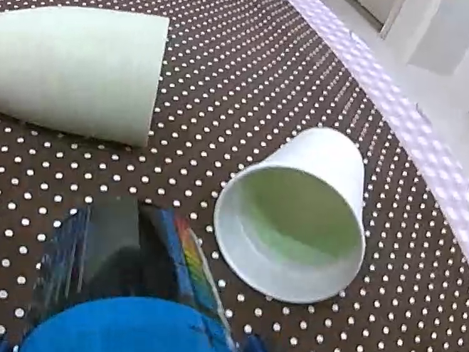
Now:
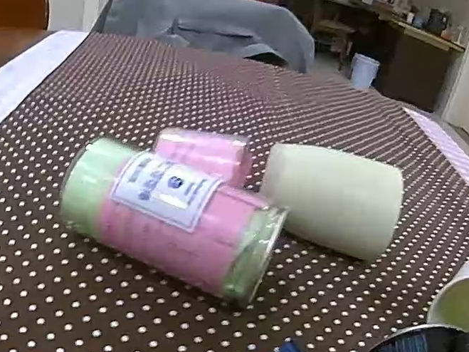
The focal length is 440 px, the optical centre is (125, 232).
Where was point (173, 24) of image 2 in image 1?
out of view
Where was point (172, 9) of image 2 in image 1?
out of view
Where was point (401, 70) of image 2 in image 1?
out of view
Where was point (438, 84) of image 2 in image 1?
out of view
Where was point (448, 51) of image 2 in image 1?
out of view
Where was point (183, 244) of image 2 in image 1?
out of view
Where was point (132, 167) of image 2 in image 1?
out of view
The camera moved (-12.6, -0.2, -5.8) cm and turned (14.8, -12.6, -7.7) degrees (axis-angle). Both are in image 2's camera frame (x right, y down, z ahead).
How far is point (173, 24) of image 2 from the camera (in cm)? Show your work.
In image 1: out of view, so can't triangulate
Estimated depth ≈ 92.0 cm
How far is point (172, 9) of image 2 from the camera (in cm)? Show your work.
In image 1: out of view, so can't triangulate
Estimated depth ≈ 91.3 cm
